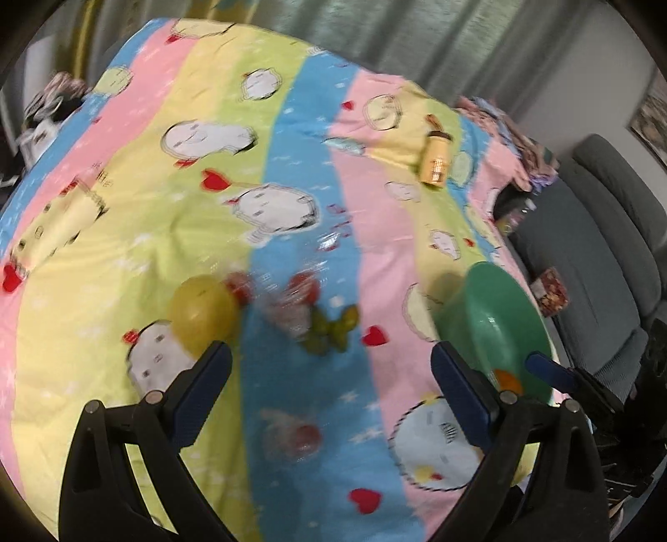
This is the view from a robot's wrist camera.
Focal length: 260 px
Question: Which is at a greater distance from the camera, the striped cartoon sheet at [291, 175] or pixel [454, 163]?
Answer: Pixel [454, 163].

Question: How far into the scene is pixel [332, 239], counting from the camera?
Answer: 28.1 cm.

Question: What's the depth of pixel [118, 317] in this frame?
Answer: 13.9 cm.

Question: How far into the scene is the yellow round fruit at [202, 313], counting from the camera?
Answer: 15.3 cm.

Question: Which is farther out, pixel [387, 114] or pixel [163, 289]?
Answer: Pixel [387, 114].

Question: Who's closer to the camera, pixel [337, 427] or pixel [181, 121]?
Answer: Pixel [337, 427].

